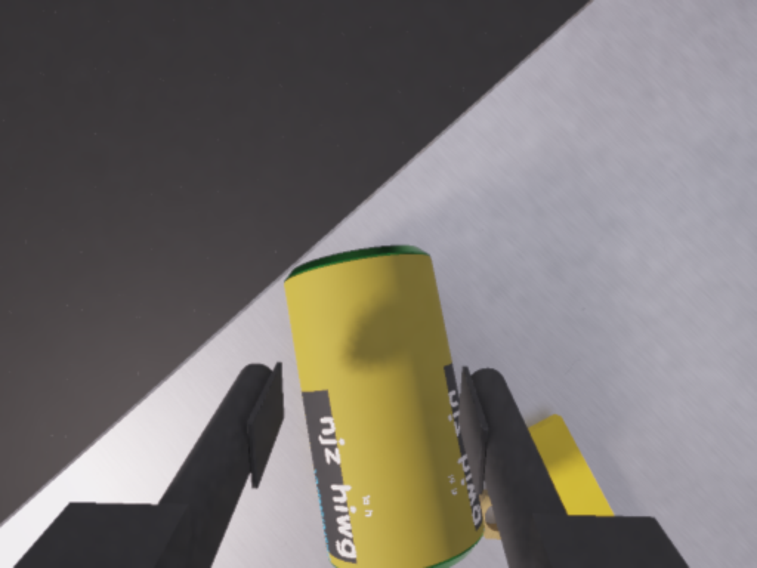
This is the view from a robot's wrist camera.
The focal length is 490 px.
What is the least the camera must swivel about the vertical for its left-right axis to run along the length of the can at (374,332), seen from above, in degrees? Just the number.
80

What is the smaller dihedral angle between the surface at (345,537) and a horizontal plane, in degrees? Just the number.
44

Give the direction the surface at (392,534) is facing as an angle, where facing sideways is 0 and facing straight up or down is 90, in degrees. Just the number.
81

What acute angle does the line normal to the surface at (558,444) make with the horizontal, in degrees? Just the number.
90

